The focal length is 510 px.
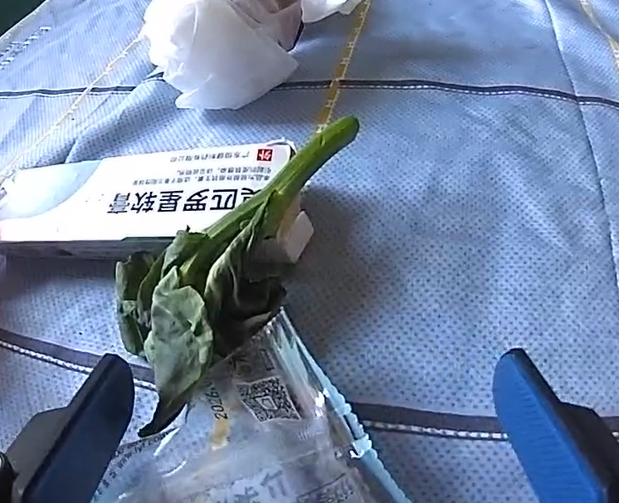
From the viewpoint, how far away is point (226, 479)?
118mm

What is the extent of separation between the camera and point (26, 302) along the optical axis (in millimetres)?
182

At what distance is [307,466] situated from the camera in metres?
0.120

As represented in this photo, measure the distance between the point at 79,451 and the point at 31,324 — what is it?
0.361 feet

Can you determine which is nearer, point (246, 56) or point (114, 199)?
point (114, 199)

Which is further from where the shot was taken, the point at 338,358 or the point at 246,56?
the point at 246,56

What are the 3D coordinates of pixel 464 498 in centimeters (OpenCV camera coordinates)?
(4.1, 6.8, 12.3)

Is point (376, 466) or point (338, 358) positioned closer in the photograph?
point (376, 466)

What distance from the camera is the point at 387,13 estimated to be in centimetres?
29.6

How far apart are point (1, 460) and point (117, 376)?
0.126 ft

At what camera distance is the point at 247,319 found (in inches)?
5.94

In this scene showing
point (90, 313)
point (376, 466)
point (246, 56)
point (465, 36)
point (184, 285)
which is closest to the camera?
point (376, 466)

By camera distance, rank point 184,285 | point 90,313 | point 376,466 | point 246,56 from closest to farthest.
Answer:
point 376,466 → point 184,285 → point 90,313 → point 246,56

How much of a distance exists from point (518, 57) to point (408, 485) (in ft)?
0.742

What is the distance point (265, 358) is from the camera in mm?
148

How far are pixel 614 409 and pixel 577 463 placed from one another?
7.7cm

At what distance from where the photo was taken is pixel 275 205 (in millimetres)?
157

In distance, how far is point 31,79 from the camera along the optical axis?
0.310 metres

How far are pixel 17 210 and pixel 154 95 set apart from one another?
105mm

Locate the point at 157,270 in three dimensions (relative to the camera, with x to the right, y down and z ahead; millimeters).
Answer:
(-48, 6, 156)

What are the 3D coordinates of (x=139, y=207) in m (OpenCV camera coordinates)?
(-0.060, -0.015, 0.174)

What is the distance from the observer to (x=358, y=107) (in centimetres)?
23.3

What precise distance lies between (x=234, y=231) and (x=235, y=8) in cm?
11.3
